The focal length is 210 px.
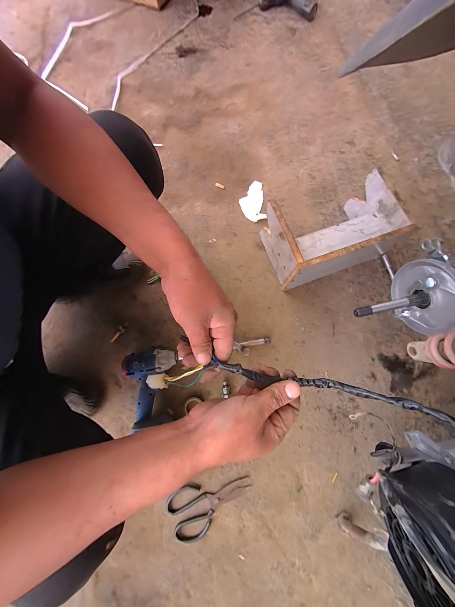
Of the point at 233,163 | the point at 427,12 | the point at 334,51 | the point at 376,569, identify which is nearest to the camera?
the point at 427,12

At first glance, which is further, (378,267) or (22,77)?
(378,267)

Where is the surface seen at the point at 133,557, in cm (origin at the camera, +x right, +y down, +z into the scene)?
(-22.2, 59.8, 49.8)

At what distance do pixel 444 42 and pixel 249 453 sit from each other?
591mm

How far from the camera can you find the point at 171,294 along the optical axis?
230mm

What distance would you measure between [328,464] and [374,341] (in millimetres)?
342

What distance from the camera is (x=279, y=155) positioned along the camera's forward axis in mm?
723

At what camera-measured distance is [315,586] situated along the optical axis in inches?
18.91

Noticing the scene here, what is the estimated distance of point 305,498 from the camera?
1.697ft

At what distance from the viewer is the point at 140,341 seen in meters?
0.595

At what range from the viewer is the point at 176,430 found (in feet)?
0.764

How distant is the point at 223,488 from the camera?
0.515 meters

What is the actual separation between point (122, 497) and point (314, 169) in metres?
0.893

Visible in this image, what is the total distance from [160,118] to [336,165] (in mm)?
621

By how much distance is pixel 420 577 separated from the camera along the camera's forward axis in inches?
9.43

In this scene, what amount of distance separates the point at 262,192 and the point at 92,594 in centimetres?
113.2

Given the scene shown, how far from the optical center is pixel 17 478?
0.212 meters

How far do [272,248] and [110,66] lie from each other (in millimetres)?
936

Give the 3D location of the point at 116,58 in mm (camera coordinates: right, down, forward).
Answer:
(-410, -905, 804)

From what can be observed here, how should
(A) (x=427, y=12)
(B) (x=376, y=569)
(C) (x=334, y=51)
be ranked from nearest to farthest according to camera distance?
(A) (x=427, y=12) → (B) (x=376, y=569) → (C) (x=334, y=51)

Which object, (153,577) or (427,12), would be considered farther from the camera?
(153,577)

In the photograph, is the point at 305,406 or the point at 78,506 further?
the point at 305,406

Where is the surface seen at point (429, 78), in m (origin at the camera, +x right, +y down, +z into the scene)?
(0.704, -0.783, 0.753)
